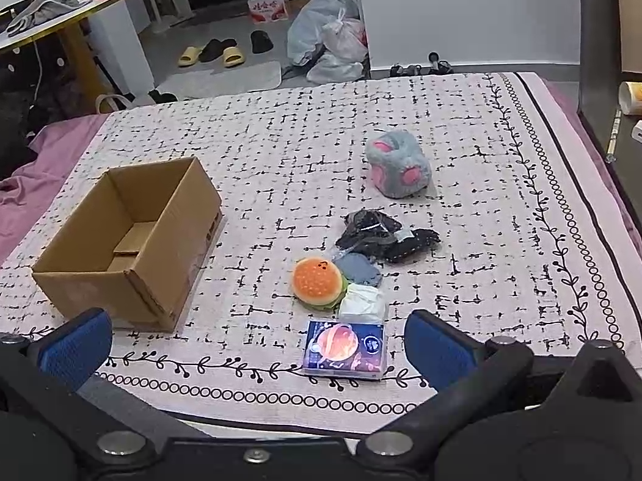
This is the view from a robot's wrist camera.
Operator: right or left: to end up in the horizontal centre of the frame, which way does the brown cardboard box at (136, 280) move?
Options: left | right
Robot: right
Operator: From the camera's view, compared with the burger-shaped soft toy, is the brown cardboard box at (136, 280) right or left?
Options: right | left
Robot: left
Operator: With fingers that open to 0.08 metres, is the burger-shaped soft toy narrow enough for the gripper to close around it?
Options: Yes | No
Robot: Yes
